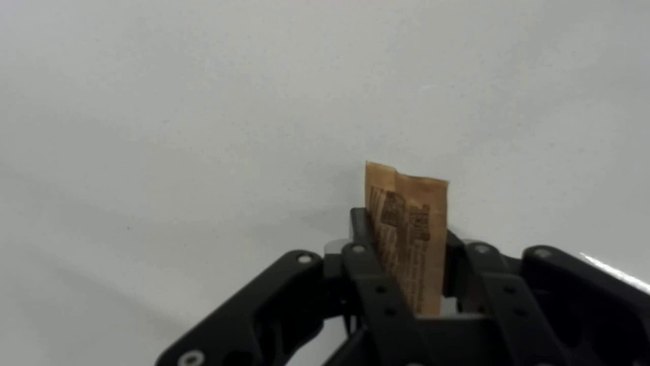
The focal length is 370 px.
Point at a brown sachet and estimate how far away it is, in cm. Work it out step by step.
Position in the image: (412, 234)
Edge pixels: (375, 239), (446, 239)
Size in the image = 446 − 375 = 71 px
Actual size ≈ 2.6 cm
Distance = focal length × actual size ÷ size in the image = 370 × 2.6 ÷ 71 = 13.5 cm
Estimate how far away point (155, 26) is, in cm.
17.3
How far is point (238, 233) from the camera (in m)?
0.186
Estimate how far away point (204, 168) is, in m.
0.183
